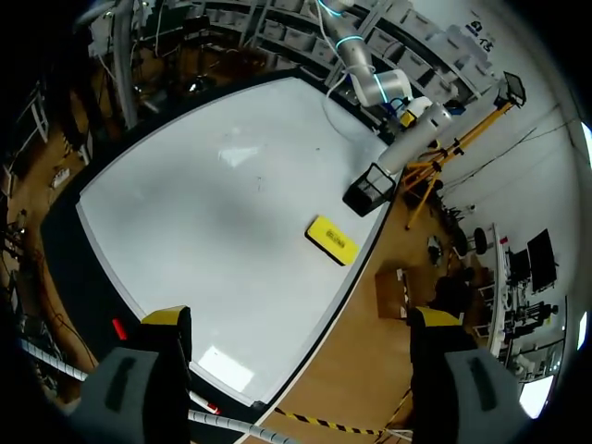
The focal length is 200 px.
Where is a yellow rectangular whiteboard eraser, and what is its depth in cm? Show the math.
Position in the image: (321, 233)
Endpoints: (311, 223), (354, 259)
Span in pixels = √((354 − 311)² + (259 − 223)²) = 56 px
Actual span ≈ 11.4 cm
Depth = focal length × actual span / span in pixels = 200 × 11.4 / 56 = 40.7 cm
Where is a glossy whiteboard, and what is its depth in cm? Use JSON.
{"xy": [196, 221], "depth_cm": 31.9}
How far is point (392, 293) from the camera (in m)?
1.181
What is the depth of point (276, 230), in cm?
37.2
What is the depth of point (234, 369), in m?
0.247
